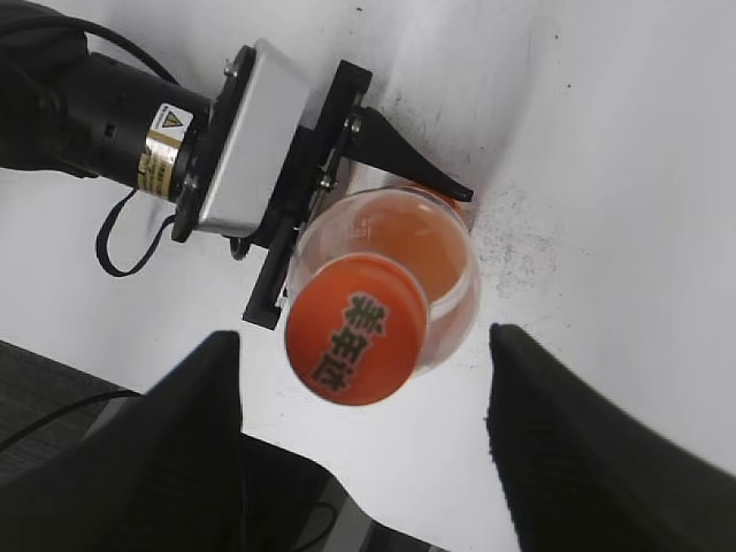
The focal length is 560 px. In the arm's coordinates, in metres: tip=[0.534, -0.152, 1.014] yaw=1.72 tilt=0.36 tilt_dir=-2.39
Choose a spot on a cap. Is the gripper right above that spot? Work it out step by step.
Cap: pixel (354, 328)
Spot straight below the gripper: (365, 372)
Offset right in the image ≈ 0.000 m
Offset up in the image ≈ 0.011 m
Image right, in the arm's axes = (cos(yaw), sin(yaw)) = (cos(1.72), sin(1.72)) = (-0.149, 0.989)
Image up, in the arm's axes = (-sin(yaw), cos(yaw)) = (-0.989, -0.149)
Move = offset right × image right + offset up × image up = 0.000 × (-0.149, 0.989) + 0.011 × (-0.989, -0.149) = (-0.011, -0.002) m
Goal = tip + move = (0.534, -0.152) + (-0.011, -0.002) = (0.523, -0.154) m
Distance to move = √((-0.011)² + (-0.002)²) = 0.011 m
Lined up (within 0.02 m)? 0.011 < 0.02, so yes
